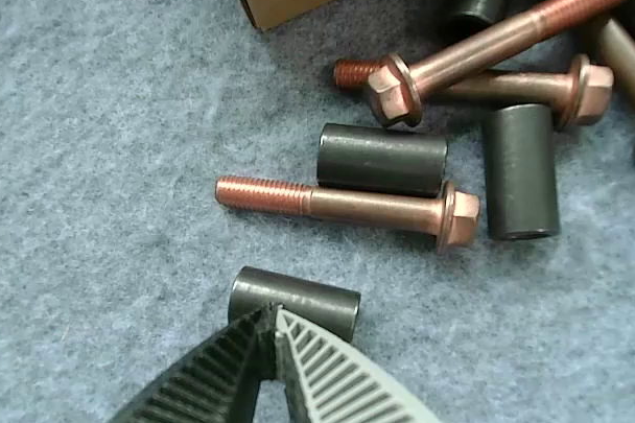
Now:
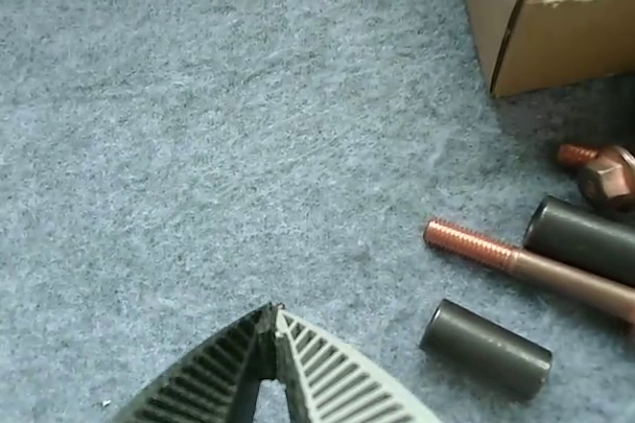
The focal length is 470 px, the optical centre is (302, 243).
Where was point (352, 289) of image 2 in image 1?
[157, 280]
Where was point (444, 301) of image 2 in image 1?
[244, 269]
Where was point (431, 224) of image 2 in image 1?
[219, 184]
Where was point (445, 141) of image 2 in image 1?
[220, 91]
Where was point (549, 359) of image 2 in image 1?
[358, 302]
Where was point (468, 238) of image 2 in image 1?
[259, 190]
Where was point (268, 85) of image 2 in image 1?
[15, 69]
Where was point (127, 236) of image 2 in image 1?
out of view
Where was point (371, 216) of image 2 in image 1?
[160, 194]
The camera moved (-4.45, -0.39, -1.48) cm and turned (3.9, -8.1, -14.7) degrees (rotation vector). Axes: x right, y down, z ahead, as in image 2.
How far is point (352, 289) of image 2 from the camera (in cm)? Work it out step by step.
In image 1: (157, 280)
Lens distortion: small
With the camera's turn undone = (157, 280) rotated by (-3.9, 8.1, 14.7) degrees = (218, 282)
Shift in x = 218 - 352 = -134 px
Pixels from centre = 218 - 302 = -84 px
Depth = (focal length * move right - pixels from centre * move ahead) / shift = (470 * (-4.45) - (-84) * (-1.48)) / (-134) = (-2091.5 - 124.32) / (-134) = -2215.82 / (-134) = 16.5 cm
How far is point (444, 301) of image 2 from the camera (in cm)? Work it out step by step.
In image 1: (244, 269)
Lens distortion: small
With the camera's turn undone = (244, 269) rotated by (-3.9, 8.1, 14.7) degrees = (301, 294)
Shift in x = 301 - 444 = -143 px
Pixels from centre = 301 - 302 = -1 px
Depth = (focal length * move right - pixels from centre * move ahead) / shift = (470 * (-4.45) - (-1) * (-1.48)) / (-143) = (-2091.5 - 1.48) / (-143) = -2092.98 / (-143) = 14.6 cm
